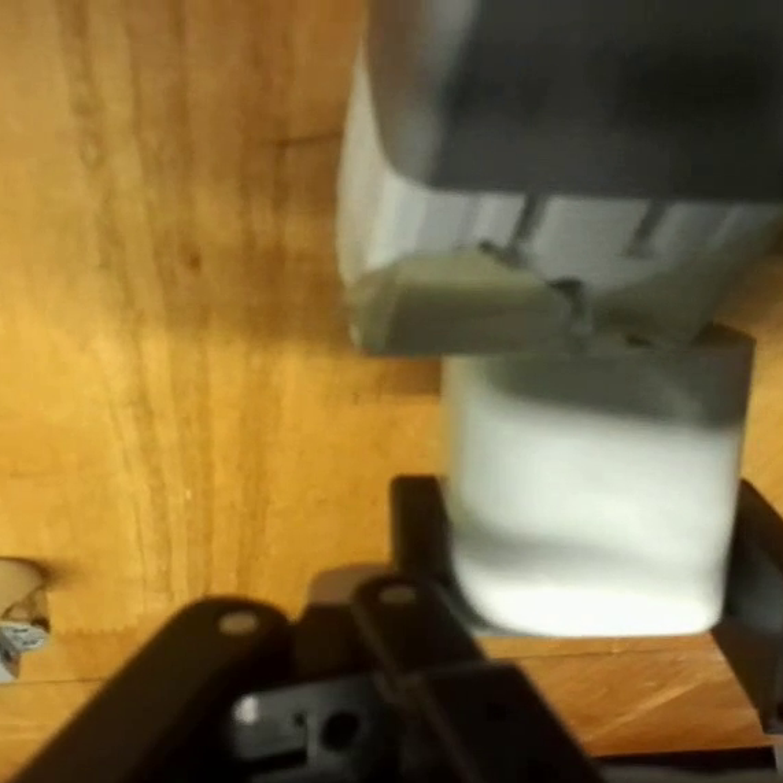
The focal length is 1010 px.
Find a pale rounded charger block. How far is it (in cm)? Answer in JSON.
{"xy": [594, 436], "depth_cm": 13.8}
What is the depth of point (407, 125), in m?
0.09
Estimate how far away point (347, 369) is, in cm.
17.6
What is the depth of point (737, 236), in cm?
10.6
